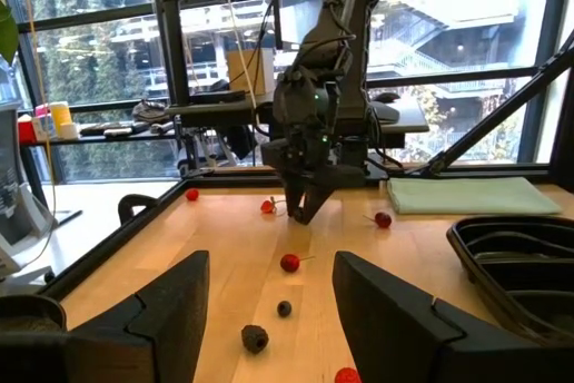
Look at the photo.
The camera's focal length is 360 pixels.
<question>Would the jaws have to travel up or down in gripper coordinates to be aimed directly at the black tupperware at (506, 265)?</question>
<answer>Down.</answer>
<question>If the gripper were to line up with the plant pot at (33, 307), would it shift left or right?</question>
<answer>Left.</answer>
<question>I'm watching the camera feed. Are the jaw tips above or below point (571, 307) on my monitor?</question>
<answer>Above.</answer>
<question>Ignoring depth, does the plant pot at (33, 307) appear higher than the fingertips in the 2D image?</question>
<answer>No.</answer>
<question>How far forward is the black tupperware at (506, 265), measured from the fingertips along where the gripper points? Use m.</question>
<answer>0.234m.</answer>
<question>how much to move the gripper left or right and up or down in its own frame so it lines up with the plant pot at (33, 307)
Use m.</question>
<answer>0.173m left, 0.116m down.</answer>
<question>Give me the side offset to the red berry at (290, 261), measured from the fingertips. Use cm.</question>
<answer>5.5cm right.</answer>
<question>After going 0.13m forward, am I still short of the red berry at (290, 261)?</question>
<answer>Yes.</answer>
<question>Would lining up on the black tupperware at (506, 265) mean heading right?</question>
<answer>Yes.</answer>
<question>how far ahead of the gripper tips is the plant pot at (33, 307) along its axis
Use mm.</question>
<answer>138mm.</answer>
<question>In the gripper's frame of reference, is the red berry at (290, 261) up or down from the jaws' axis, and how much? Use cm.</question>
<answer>18.0cm down.</answer>
